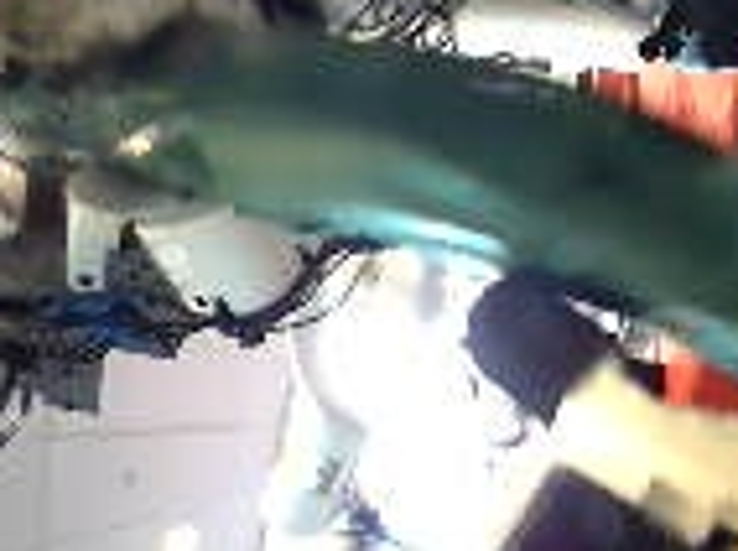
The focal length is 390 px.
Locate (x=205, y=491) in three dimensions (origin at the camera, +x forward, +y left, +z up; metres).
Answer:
(2.608, 1.291, -1.600)

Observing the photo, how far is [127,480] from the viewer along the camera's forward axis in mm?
1975

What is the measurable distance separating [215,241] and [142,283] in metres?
0.029

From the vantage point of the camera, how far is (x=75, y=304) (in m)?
0.105

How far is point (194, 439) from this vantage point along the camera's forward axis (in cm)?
252.2

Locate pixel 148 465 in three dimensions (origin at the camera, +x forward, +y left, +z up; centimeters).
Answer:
(213.3, 143.8, -114.6)

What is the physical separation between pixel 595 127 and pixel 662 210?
0.042 feet

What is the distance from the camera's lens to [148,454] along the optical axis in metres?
2.142

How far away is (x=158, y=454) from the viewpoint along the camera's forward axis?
87.23 inches

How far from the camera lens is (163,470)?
2249mm

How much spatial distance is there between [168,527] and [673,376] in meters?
3.051

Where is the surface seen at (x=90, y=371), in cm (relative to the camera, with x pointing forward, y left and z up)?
(12.1, 10.0, -3.0)

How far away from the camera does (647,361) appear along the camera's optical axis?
3.049 ft

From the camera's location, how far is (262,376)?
3.245 m

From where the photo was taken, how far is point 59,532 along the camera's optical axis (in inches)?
58.63

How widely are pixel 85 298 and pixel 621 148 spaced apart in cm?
13.4

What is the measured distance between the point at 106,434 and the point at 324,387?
2.231m
